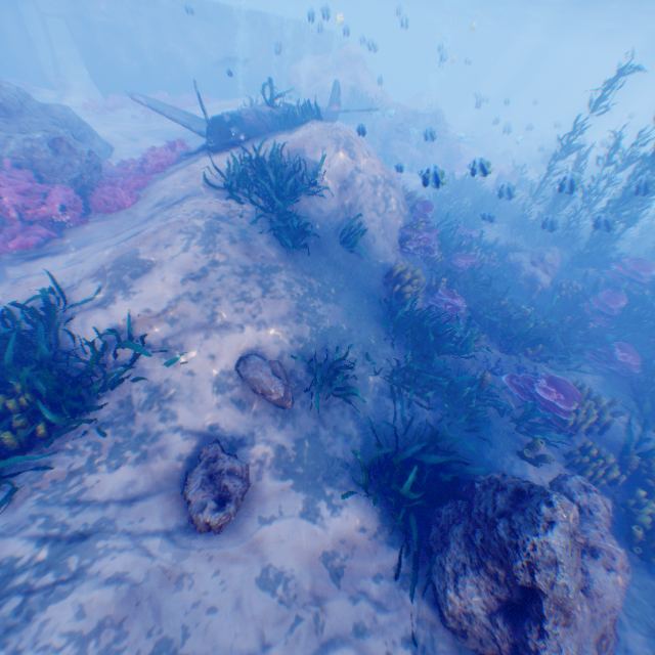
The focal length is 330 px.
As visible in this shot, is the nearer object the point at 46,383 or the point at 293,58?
the point at 46,383

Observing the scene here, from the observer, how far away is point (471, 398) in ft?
24.9

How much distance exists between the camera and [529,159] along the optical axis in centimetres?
3572

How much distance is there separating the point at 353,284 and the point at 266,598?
22.7ft

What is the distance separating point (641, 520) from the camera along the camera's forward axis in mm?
5973

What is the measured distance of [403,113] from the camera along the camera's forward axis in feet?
82.6

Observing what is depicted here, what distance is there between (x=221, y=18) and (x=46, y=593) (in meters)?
35.6

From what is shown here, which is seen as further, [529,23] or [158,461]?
[529,23]

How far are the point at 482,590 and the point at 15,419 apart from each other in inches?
269

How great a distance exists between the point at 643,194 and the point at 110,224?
14.7 metres

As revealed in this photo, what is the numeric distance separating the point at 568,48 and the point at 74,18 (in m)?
75.4

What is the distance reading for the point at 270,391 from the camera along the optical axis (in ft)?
19.9

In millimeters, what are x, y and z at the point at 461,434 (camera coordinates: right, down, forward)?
(2904, 2325, 7121)

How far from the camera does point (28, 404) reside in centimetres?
505

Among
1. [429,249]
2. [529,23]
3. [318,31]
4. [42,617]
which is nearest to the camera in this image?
[42,617]

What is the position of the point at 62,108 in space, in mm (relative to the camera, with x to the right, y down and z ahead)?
(-10779, -8903, 13344)

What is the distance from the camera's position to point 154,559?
4.10 metres

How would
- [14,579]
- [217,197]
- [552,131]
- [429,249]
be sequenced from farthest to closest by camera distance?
[552,131] > [429,249] > [217,197] > [14,579]

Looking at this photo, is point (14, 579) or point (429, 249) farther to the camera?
point (429, 249)

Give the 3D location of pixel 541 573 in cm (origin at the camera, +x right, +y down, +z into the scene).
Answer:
(239, 274, 364)

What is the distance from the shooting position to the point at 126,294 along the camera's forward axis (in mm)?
6414

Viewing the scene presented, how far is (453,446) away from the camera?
6.86 m

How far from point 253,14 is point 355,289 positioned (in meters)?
31.1
